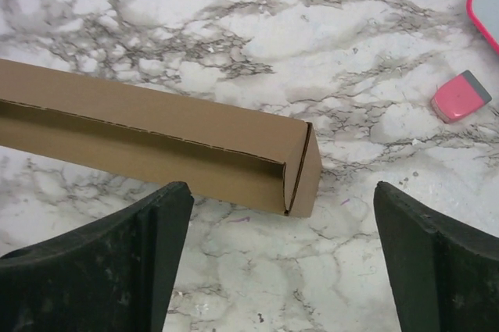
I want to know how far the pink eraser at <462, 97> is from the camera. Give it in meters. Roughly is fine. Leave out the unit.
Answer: 0.37
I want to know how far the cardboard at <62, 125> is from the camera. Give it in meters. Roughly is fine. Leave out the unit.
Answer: 0.24
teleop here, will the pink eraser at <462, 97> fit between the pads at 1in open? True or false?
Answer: False.
